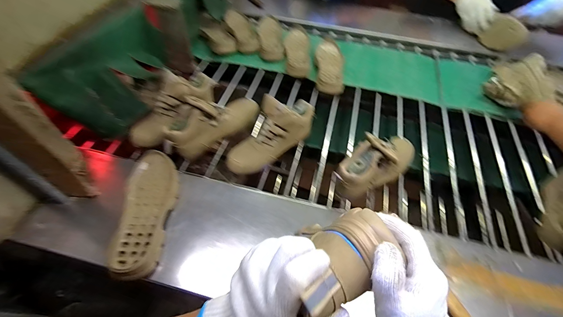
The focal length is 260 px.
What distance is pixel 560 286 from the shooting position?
0.505m

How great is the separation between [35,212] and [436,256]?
0.833 meters

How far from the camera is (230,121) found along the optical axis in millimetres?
691

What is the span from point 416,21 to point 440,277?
1.237 meters

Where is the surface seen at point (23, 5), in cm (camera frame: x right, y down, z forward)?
(-48.3, -28.7, 48.6)

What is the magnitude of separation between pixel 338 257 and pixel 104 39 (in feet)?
2.285

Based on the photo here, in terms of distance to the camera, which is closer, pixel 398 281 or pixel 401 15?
pixel 398 281

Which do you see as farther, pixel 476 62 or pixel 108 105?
pixel 476 62

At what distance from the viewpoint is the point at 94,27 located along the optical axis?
57.7 centimetres

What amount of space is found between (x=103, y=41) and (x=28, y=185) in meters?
0.351

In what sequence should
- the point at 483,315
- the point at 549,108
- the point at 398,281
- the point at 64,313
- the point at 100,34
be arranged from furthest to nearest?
the point at 64,313 → the point at 549,108 → the point at 100,34 → the point at 483,315 → the point at 398,281

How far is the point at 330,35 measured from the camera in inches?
42.21

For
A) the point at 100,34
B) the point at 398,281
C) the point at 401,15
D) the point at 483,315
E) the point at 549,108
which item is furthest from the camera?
the point at 401,15

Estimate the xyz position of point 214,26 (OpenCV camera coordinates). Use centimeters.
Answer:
(-25.4, -50.4, 99.0)

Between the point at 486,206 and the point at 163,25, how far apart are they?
3.229 feet

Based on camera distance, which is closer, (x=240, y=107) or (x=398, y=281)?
(x=398, y=281)

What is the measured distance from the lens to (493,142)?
0.793 m

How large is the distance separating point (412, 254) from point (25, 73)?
70.0 centimetres

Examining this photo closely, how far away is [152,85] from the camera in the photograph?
70.7 centimetres

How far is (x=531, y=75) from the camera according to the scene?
2.543 feet

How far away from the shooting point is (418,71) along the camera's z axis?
3.015 ft

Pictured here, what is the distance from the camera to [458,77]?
0.976 metres

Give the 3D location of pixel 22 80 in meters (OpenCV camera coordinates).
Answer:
(-0.476, -0.144, 0.476)
